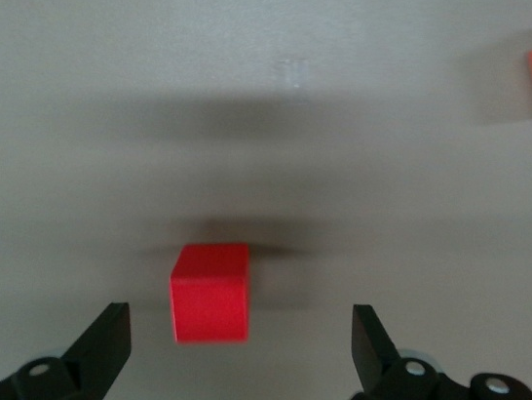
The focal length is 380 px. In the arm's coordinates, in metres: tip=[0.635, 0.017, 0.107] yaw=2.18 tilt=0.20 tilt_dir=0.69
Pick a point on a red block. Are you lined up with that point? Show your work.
Red block: at (209, 273)
Going straight down, the gripper lands at: (249, 208)
Gap right in the picture ~ -0.026 m
Gap up in the picture ~ -0.028 m
Picture right, in the arm's axes = (cos(yaw), sin(yaw)) = (cos(2.18), sin(2.18)) = (-0.572, 0.820)
Picture up, in the arm's axes = (-sin(yaw), cos(yaw)) = (-0.820, -0.572)
Move = gap right * picture right + gap up * picture up = -0.026 * (-0.572, 0.820) + (-0.028) * (-0.820, -0.572) = (0.038, -0.005) m
Target = tip + move = (0.635, 0.017) + (0.038, -0.005) = (0.673, 0.012) m
Distance to move = sqrt(0.038**2 + (-0.005)**2) = 0.038 m
Lined up (within 0.02 m)? 0.038 >= 0.02, so no
